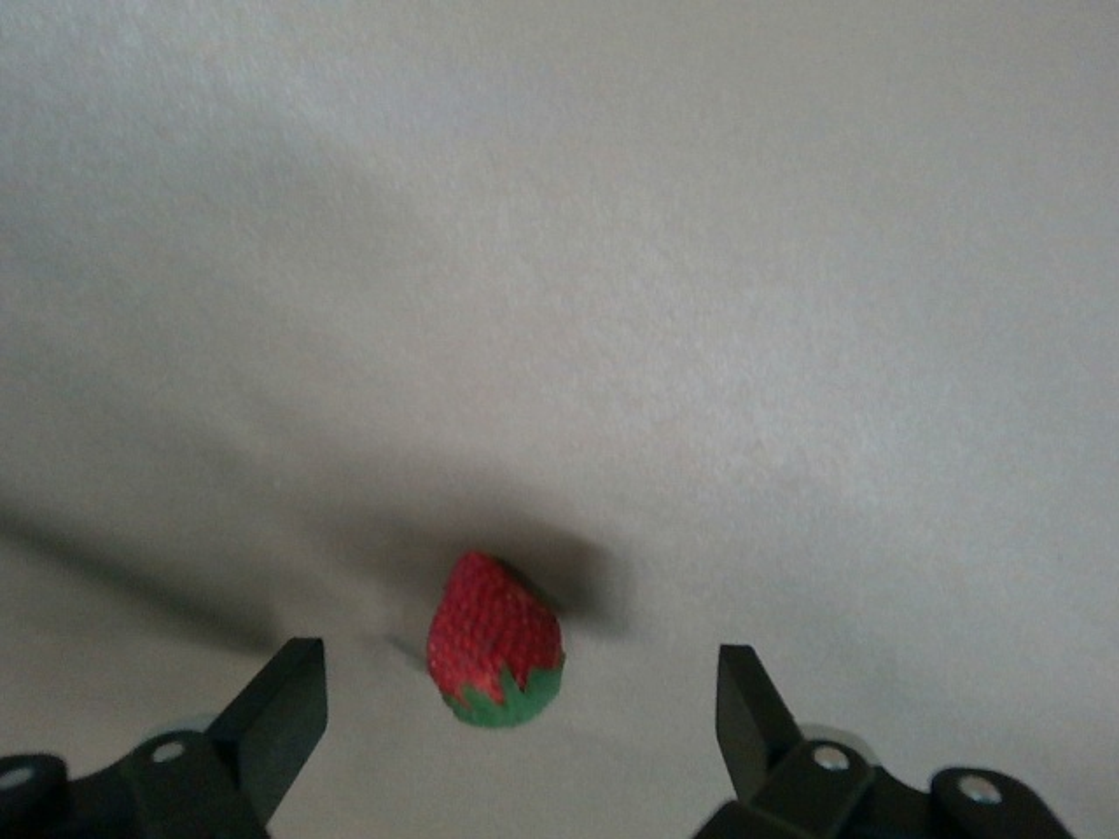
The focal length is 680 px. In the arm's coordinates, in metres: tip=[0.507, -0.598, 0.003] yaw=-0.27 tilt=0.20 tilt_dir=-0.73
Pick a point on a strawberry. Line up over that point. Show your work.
Strawberry: at (495, 642)
Spot straight below the gripper: (522, 683)
Offset right in the image ≈ -0.007 m
Offset up in the image ≈ 0.019 m
Image right, in the arm's axes = (cos(yaw), sin(yaw)) = (cos(-0.27), sin(-0.27)) = (0.964, -0.267)
Image up, in the arm's axes = (-sin(yaw), cos(yaw)) = (0.267, 0.964)
Move = offset right × image right + offset up × image up = -0.007 × (0.964, -0.267) + 0.019 × (0.267, 0.964) = (-0.002, 0.020) m
Goal = tip + move = (0.507, -0.598) + (-0.002, 0.020) = (0.505, -0.578) m
Length of the move = √((-0.002)² + 0.020²) = 0.02010 m
Lined up before moving (within 0.02 m)? 0.02010 ≥ 0.02, so no
